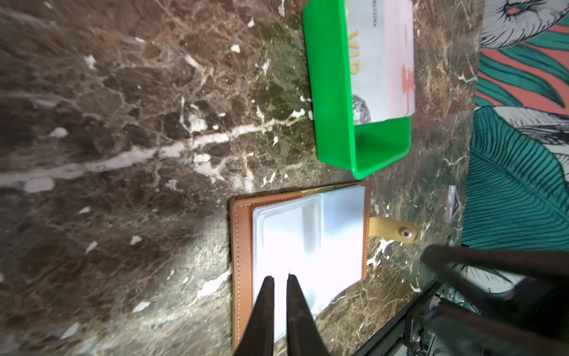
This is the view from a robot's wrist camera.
Operator: Please report the distance between the lens and the point at 125,322. [inches] Tell me briefly.
Robot: Around 4.0 inches.
Operator: From where the camera sits, does the point at 173,279 lie nearer than the point at 287,137? True or false?
Robot: True.
Operator: Say which is more distant from the camera: the point at 325,183 or the point at 59,227. Answer in a sentence.
Robot: It's the point at 325,183.
Operator: Which is farther from the spot the photo was taken from, the point at 194,238 or the point at 360,20? Answer in a sentence.
Robot: My answer is the point at 360,20.
Operator: For the log: distance between the point at 125,322 and the point at 194,238? [inches] Answer in a sentence.
Robot: I'd say 1.9 inches.
